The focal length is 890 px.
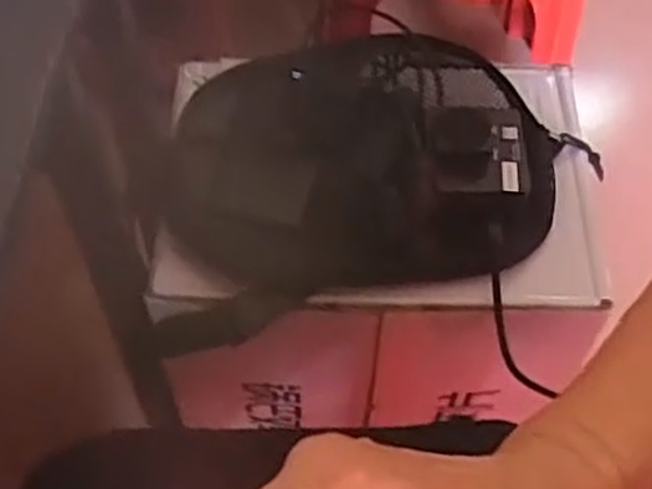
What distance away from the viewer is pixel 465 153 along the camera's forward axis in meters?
0.617

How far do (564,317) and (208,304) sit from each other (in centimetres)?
24.8

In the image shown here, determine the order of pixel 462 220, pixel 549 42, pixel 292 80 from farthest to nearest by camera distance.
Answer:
pixel 549 42 → pixel 292 80 → pixel 462 220

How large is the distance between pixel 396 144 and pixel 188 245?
0.527 feet

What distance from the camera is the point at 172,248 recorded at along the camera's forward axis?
620 millimetres

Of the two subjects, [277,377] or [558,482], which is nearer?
[558,482]

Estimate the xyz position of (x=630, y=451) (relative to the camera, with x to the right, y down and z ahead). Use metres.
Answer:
(0.087, 0.059, 0.255)

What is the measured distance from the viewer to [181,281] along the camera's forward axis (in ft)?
2.032

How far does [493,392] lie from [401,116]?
0.251 metres

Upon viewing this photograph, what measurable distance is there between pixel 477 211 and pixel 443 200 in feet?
0.083

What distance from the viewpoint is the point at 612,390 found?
275 mm

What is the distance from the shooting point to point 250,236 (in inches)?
24.12

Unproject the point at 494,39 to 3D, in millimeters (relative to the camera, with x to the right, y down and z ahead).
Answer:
(273, -333, 1441)

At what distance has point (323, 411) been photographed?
0.742 meters

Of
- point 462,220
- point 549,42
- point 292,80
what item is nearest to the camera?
point 462,220

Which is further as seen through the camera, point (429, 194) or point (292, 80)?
point (292, 80)

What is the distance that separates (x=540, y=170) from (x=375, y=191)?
0.128 m

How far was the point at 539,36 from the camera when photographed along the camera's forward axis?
1076 mm

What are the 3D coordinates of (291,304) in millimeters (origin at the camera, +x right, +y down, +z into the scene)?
(-24, 41, 609)

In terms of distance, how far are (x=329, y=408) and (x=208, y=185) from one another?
225mm

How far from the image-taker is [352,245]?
0.604 meters

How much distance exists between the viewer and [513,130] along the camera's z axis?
0.642 metres

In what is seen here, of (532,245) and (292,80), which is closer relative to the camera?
(532,245)
